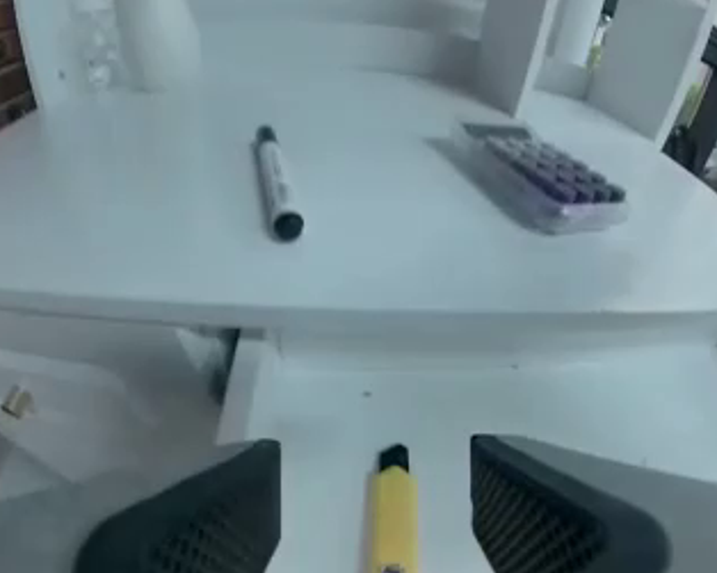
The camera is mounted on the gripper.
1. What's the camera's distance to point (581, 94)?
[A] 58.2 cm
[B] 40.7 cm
[A]
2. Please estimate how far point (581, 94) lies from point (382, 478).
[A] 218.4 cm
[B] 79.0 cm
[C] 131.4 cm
[B]
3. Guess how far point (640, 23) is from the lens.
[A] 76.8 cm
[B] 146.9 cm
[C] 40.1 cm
[C]
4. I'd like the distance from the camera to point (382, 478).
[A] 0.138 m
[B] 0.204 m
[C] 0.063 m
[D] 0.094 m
[B]
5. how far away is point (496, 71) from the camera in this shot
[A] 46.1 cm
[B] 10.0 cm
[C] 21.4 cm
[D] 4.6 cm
[A]
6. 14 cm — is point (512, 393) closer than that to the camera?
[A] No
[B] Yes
[A]
